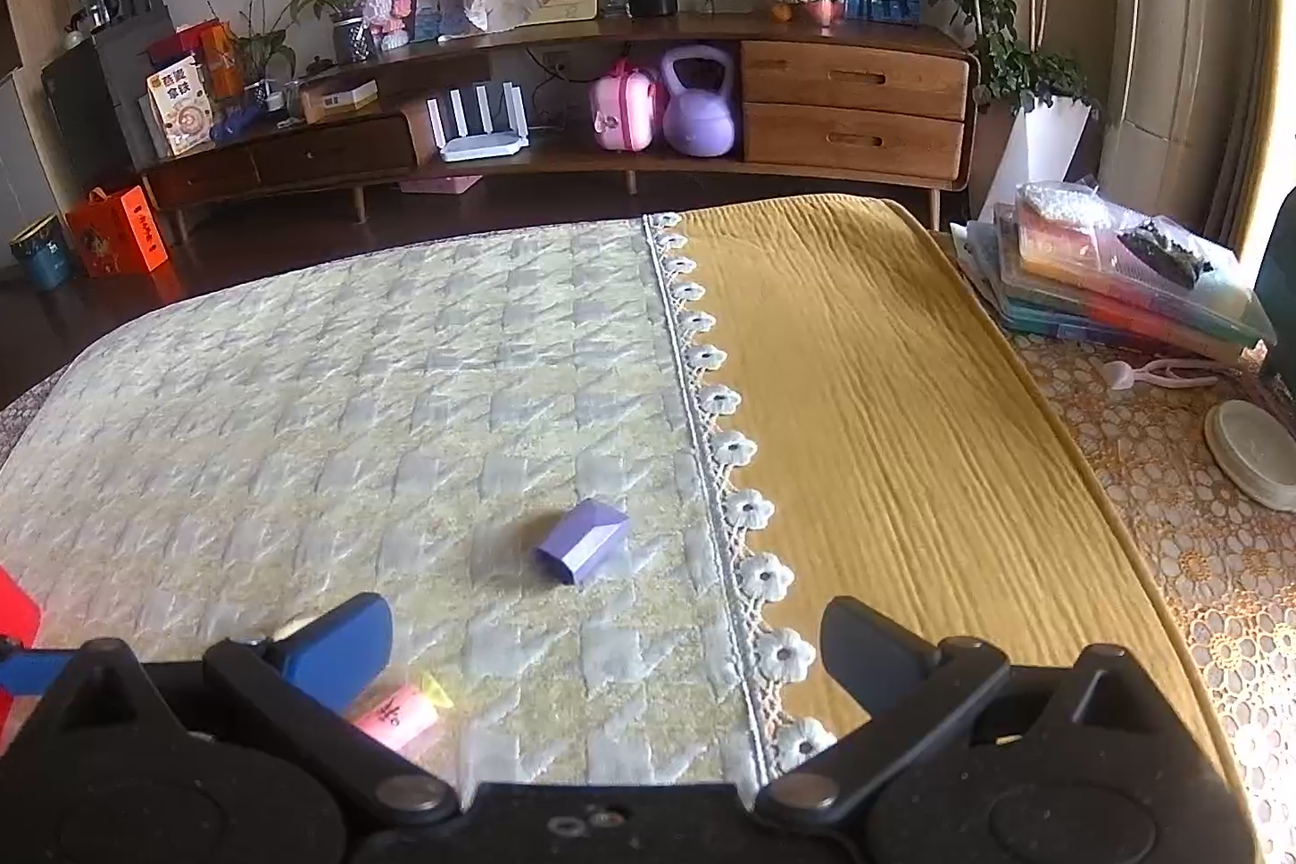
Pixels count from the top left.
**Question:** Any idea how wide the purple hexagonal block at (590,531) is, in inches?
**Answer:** 0.9 inches

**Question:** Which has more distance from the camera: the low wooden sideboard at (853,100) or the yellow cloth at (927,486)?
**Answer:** the low wooden sideboard

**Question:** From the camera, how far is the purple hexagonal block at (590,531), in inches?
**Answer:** 10.0 inches

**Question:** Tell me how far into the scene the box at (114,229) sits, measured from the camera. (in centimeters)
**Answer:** 177.8 centimeters

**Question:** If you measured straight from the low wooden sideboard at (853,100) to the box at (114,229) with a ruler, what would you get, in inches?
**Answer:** 92.3 inches

